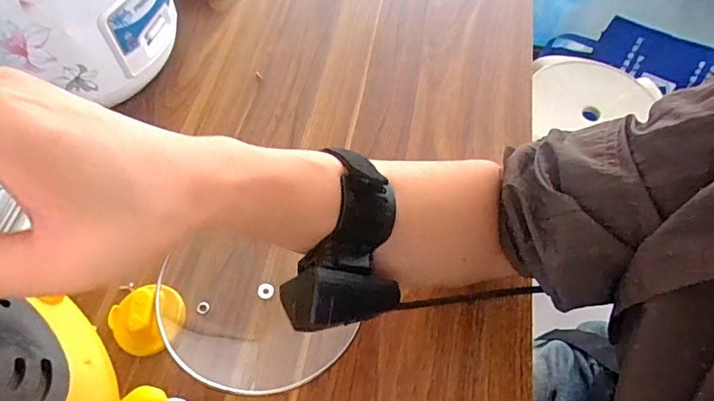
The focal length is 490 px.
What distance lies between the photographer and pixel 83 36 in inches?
15.95

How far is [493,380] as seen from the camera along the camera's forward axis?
1.222 feet

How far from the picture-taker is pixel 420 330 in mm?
384

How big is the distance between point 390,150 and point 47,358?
0.332m

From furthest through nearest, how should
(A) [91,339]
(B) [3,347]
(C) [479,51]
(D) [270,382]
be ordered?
(C) [479,51] → (D) [270,382] → (A) [91,339] → (B) [3,347]

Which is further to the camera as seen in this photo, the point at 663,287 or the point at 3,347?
the point at 663,287

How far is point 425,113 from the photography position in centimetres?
49.6

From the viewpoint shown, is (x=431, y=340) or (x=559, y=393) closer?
(x=431, y=340)

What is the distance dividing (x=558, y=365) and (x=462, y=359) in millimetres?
178

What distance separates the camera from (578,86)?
3.001 feet

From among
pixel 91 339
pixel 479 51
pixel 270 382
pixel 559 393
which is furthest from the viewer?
pixel 479 51

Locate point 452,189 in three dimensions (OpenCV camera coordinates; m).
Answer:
(0.061, -0.007, 0.309)

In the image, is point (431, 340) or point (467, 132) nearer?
point (431, 340)

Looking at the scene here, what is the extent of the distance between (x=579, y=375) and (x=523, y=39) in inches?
14.51

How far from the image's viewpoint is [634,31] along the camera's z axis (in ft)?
4.679

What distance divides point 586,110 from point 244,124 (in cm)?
68.3

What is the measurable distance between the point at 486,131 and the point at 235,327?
1.002 ft

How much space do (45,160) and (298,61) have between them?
1.308ft

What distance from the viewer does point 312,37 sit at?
561mm

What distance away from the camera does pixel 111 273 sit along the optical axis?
0.613 feet

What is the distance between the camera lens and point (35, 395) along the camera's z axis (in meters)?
0.206

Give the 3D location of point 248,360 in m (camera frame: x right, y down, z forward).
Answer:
(-0.083, 0.123, 0.374)

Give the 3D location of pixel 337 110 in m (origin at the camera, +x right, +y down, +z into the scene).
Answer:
(-0.020, -0.094, 0.504)
